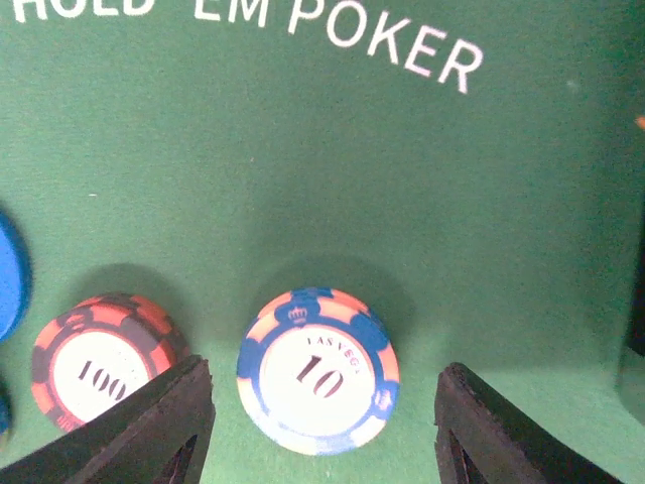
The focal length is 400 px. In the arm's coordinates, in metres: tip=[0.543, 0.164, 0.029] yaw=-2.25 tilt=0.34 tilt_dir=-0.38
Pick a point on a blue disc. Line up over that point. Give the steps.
Blue disc: at (14, 259)
Where the gripper would land: (327, 381)
Error right in the image ≈ -0.087 m
Error up in the image ≈ 0.026 m
Image right, in the arm's axes = (cos(yaw), sin(yaw)) = (cos(-2.25), sin(-2.25)) = (-0.628, -0.778)
Image up, in the arm's axes = (-sin(yaw), cos(yaw)) = (0.778, -0.628)
Move = error right × image right + error up × image up = -0.087 × (-0.628, -0.778) + 0.026 × (0.778, -0.628) = (0.075, 0.051) m
Goal = tip + move = (0.543, 0.164) + (0.075, 0.051) = (0.618, 0.215) m
Length of the move = √(0.075² + 0.051²) = 0.091 m
Lined up before the move (within 0.02 m)? 0.091 ≥ 0.02, so no
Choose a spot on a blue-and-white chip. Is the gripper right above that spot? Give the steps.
Blue-and-white chip: at (318, 367)
Where the gripper would land: (327, 381)
Error right in the image ≈ -0.003 m
Error up in the image ≈ 0.003 m
Image right, in the arm's axes = (cos(yaw), sin(yaw)) = (cos(-2.25), sin(-2.25)) = (-0.628, -0.778)
Image up, in the arm's axes = (-sin(yaw), cos(yaw)) = (0.778, -0.628)
Move = error right × image right + error up × image up = -0.003 × (-0.628, -0.778) + 0.003 × (0.778, -0.628) = (0.004, 0.000) m
Goal = tip + move = (0.543, 0.164) + (0.004, 0.000) = (0.547, 0.164) m
Length of the move = √(0.004² + 0.000²) = 0.004 m
Lined up (within 0.02 m)? 0.004 < 0.02, so yes
